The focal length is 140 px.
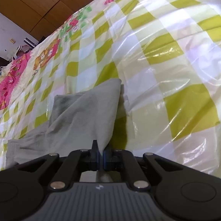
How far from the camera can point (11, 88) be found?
34.68 inches

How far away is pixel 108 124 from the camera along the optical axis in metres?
0.163

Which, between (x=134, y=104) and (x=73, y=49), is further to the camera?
(x=73, y=49)

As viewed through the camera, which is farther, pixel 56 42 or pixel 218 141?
pixel 56 42

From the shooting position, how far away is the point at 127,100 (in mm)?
195

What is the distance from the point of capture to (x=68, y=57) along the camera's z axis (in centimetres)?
40.9

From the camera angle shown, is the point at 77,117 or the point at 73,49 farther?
the point at 73,49

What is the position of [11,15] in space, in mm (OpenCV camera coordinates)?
(-1663, -1670, 1573)

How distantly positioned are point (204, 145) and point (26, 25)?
9.022 feet

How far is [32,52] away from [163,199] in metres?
1.438

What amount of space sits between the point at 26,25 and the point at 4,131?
86.31 inches

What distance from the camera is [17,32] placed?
175.4cm

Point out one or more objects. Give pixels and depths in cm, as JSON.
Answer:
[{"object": "checked bedcover", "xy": [177, 62], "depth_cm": 17.3}]

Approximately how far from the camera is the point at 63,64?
1.388 feet

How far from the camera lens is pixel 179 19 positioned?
0.201m

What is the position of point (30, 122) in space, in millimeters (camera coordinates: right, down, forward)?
(-240, 36, 379)

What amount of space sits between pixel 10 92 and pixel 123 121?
1.000 m

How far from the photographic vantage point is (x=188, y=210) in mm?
38
